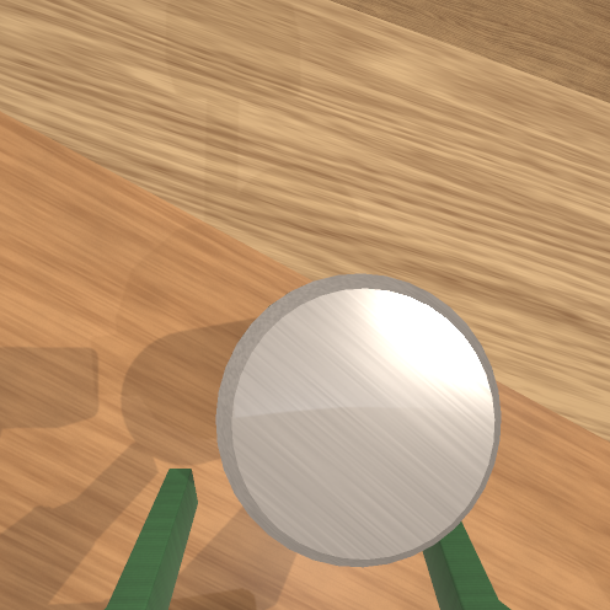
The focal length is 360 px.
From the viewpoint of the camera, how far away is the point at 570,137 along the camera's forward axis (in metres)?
0.22

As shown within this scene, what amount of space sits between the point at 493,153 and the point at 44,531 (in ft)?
1.06

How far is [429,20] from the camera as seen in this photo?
1.06 metres

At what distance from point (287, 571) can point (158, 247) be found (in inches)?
7.35

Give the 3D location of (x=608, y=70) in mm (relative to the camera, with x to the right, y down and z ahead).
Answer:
(894, -691, 1085)

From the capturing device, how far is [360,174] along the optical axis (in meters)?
0.21

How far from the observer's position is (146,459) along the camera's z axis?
191mm

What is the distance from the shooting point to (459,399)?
81mm

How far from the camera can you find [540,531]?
0.661 feet

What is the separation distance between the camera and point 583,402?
0.21 metres

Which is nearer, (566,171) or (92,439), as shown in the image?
(92,439)

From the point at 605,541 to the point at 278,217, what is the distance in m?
0.26

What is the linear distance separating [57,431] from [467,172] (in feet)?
0.88

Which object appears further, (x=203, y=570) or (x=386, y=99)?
(x=386, y=99)

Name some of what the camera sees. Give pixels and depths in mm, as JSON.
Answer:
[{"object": "can", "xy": [358, 419], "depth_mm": 79}]

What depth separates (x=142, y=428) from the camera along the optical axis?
0.629 ft

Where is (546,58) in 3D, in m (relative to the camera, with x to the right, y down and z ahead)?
(0.706, -0.720, 1.075)
